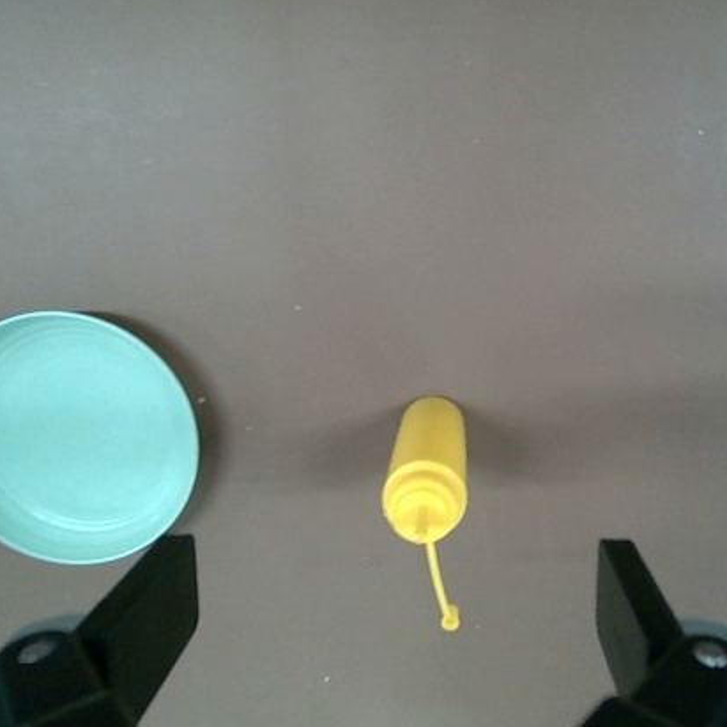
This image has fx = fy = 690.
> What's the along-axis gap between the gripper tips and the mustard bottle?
0.216 m
